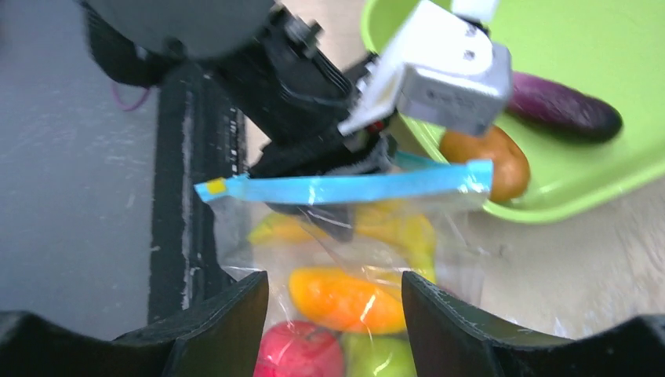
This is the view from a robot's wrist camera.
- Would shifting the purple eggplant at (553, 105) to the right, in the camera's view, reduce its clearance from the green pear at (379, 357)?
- no
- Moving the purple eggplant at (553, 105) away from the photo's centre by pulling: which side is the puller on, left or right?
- right
